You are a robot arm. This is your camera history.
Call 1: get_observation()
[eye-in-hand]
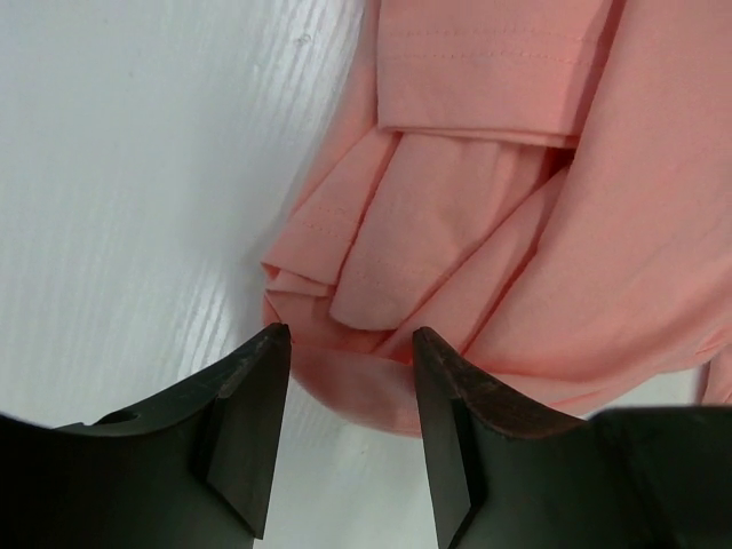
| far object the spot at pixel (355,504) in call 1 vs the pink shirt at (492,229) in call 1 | spot at pixel (355,504) in call 1 |
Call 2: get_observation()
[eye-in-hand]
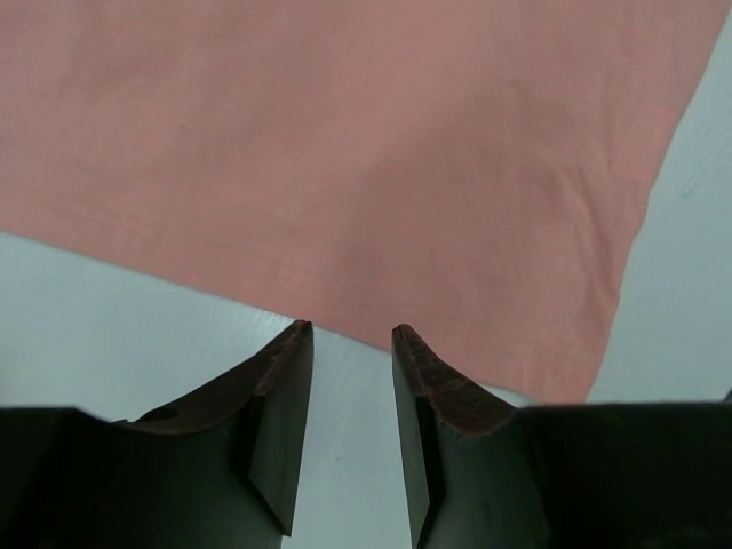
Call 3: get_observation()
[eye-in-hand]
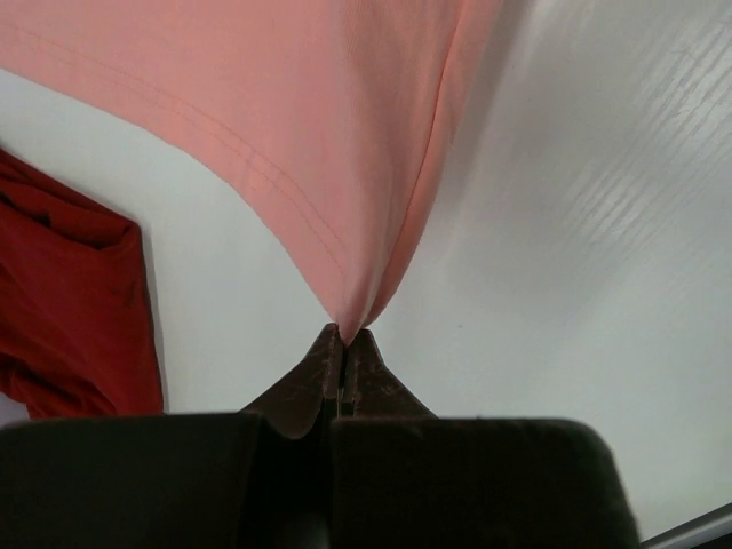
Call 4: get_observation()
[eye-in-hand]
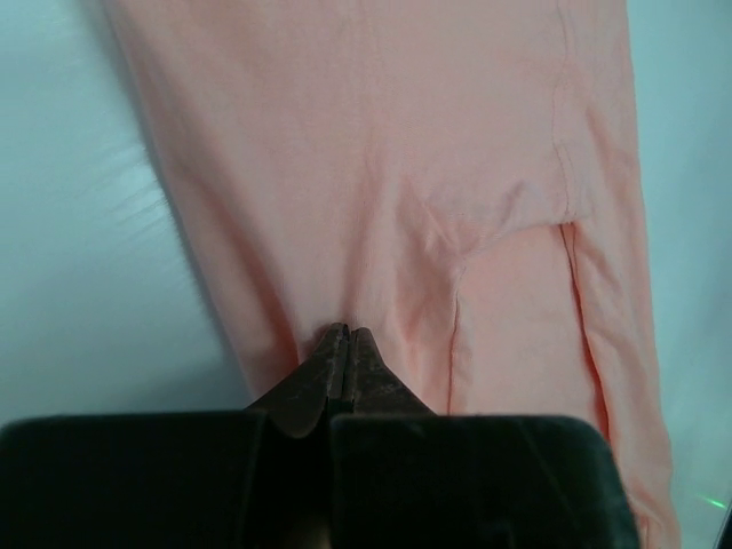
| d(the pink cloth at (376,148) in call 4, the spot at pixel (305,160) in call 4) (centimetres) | 2.9 |
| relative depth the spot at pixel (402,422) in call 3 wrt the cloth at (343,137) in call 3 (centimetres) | -13.2 |
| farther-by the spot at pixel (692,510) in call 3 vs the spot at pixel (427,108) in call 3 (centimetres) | 8.0 |
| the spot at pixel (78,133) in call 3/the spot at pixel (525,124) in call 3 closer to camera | spot at pixel (525,124) in call 3 |
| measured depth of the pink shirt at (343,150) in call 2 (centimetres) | 20.8 |
